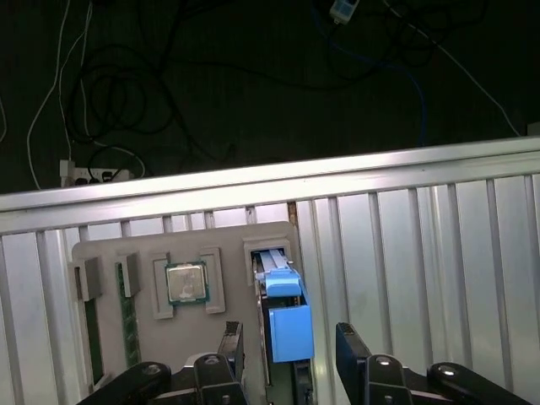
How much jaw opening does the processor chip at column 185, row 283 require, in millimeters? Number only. 36
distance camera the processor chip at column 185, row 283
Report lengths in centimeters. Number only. 29.7
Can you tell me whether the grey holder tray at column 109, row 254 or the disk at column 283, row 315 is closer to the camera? disk
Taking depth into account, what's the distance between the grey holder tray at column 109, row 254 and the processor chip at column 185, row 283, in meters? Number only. 0.077
